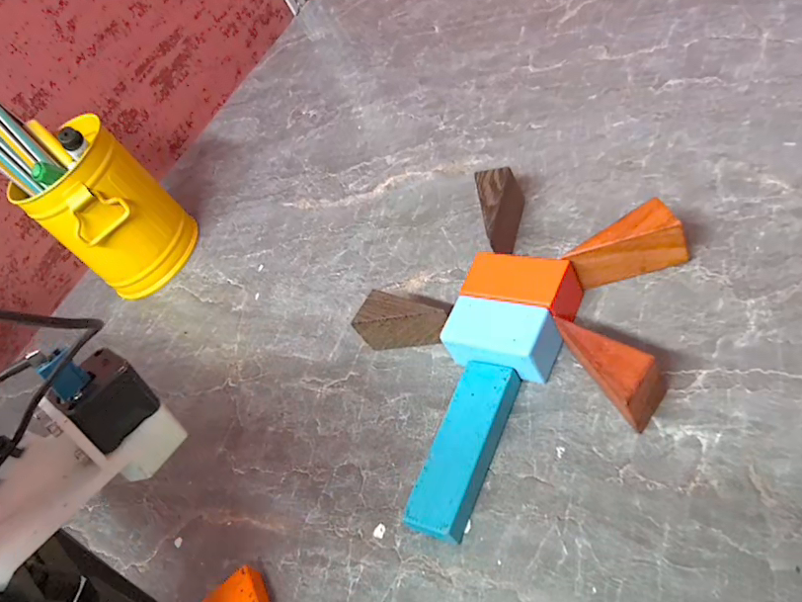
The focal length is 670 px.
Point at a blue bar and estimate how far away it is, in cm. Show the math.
Location: (462, 451)
Opposite edges: (429, 535), (494, 365)
Size in pixels = sqrt((494 - 429)^2 + (535 - 365)^2) = 182 px
Actual size: about 9.1 cm
Distance from the camera = focal length * actual size / size in pixels = 670 * 9.1 / 182 = 33.5 cm
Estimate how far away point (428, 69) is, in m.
0.588
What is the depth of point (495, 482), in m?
0.342
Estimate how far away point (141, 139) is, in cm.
75.3
